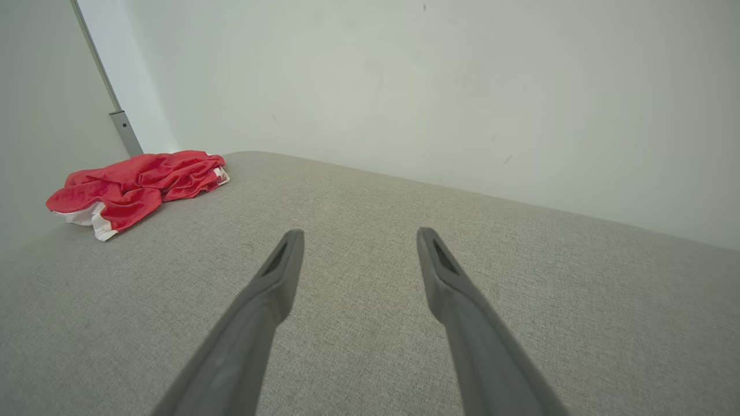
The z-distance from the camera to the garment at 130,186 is 15 inches.
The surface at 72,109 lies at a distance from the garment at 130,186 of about 29 inches.
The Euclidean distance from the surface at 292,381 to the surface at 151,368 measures 4 inches.
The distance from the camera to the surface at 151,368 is 8 inches.
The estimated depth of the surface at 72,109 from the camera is 31 inches.
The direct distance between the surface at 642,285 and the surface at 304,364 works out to 12 inches.
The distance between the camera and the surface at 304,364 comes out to 8 inches.
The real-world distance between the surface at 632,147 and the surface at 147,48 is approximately 50 inches.
